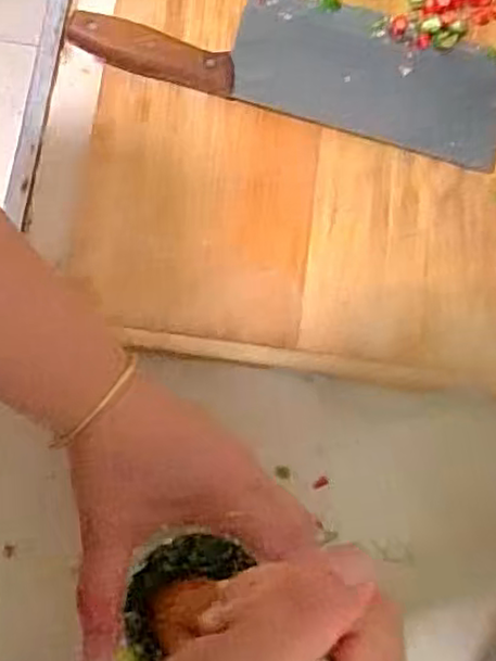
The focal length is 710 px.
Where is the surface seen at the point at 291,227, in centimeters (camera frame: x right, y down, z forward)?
(2.9, -7.3, 49.2)

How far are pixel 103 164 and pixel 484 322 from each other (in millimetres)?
276

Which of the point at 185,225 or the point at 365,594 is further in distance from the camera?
the point at 185,225

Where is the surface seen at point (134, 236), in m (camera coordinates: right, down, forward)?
(-0.078, -0.066, 0.476)

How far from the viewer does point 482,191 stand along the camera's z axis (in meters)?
0.511

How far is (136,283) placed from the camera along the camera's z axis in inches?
18.53

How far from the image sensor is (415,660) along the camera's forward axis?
0.483 metres

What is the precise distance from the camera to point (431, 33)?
1.703ft

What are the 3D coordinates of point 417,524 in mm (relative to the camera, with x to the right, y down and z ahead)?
(110, 126, 509)

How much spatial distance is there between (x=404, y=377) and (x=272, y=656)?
26.8cm

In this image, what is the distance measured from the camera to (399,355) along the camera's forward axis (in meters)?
0.479

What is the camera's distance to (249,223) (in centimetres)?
49.0

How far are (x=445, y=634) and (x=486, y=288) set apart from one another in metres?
0.222

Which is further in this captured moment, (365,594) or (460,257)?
(460,257)

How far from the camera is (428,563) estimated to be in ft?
1.657

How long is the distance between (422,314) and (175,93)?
226 millimetres

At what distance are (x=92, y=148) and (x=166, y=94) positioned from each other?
0.064 metres

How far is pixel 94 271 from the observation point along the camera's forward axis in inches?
18.40

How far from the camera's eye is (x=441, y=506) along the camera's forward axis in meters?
0.511

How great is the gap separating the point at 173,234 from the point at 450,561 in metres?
0.282
